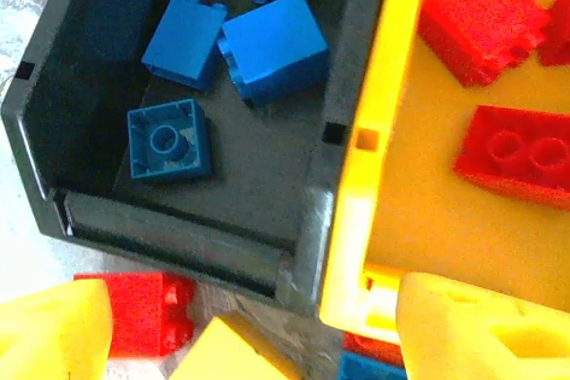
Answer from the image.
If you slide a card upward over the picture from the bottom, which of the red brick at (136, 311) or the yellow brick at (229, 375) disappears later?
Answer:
the red brick
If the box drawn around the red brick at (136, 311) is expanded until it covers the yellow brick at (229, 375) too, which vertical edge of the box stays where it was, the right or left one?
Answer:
left
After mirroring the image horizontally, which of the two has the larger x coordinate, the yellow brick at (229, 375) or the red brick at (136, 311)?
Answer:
the red brick
